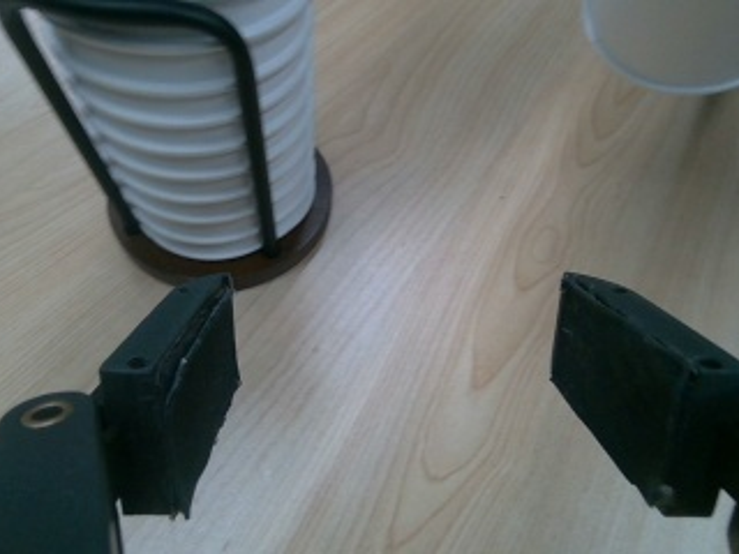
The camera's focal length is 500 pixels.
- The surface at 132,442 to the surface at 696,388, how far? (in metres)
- About 0.077 m.
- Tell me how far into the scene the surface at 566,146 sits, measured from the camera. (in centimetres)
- About 29.6 cm.
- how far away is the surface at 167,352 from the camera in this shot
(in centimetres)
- I'd say 7.0 cm.
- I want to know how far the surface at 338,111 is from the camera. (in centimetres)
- Roughly 29.0 cm from the viewpoint.
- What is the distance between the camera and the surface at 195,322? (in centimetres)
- It's 8.1 cm away.
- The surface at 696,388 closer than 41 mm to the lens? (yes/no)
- No.
